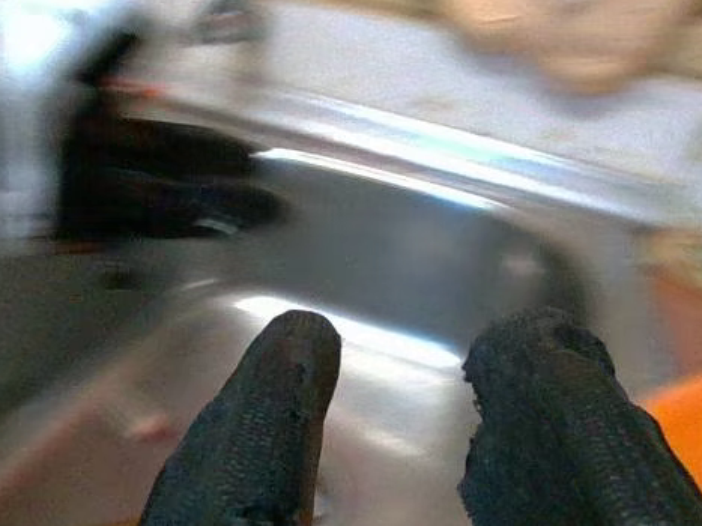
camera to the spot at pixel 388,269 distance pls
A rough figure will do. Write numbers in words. Fifty centimetres
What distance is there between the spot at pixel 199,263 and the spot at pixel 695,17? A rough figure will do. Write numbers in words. Forty-three centimetres
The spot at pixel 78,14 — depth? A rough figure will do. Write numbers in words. Eighteen centimetres
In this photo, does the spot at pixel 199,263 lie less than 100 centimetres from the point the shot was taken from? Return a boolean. True
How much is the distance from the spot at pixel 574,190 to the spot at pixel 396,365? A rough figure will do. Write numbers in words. Twenty centimetres
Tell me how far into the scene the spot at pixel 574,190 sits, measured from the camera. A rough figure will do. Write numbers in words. Forty-eight centimetres
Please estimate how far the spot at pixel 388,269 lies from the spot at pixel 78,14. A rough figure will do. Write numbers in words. Thirty-five centimetres
